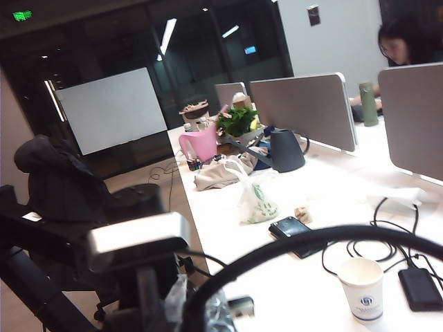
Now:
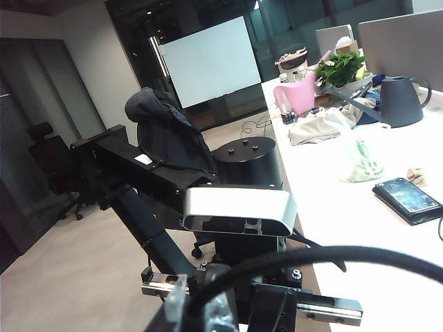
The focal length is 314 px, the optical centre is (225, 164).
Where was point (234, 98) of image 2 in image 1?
[140, 145]
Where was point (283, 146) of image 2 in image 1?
[190, 192]
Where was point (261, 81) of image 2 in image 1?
[167, 128]
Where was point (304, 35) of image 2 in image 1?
[206, 88]
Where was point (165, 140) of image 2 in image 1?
[61, 191]
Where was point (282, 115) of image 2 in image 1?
[188, 162]
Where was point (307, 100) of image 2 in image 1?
[210, 148]
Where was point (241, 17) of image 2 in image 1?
[144, 68]
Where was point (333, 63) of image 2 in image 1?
[230, 116]
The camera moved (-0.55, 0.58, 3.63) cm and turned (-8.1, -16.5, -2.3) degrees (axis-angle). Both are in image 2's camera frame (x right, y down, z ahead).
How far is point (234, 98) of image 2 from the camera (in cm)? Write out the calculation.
In image 1: (140, 145)
Lens distortion: small
With the camera's turn undone = (140, 145) rotated by (8.1, 16.5, 2.3) degrees = (234, 99)
Disparity in y = 99 − 98 = 1 px, too small to triangulate
Estimated depth ≈ 486.8 cm
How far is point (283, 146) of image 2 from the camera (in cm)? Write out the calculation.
In image 1: (190, 192)
Lens distortion: small
With the camera's turn undone = (190, 192) rotated by (8.1, 16.5, 2.3) degrees = (281, 148)
Disparity in x = 281 − 283 = -2 px, too small to triangulate
Estimated depth ≈ 141.2 cm
